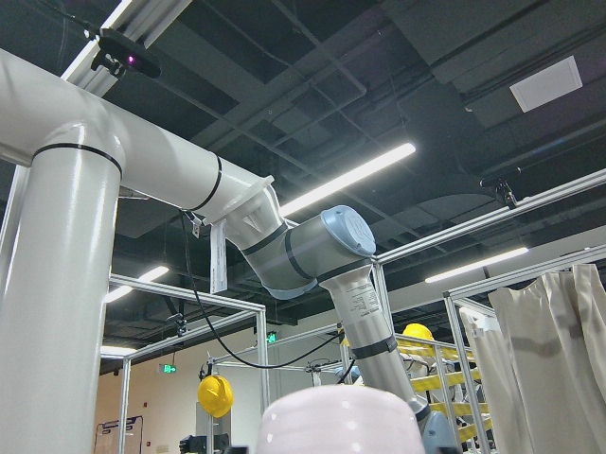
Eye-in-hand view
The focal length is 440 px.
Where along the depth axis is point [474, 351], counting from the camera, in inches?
86.5 in
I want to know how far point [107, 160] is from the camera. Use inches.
25.3 in
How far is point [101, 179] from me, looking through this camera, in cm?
62.7 cm
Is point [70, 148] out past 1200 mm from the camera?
no
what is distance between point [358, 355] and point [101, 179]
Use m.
0.530 m
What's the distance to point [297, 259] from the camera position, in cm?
85.7 cm
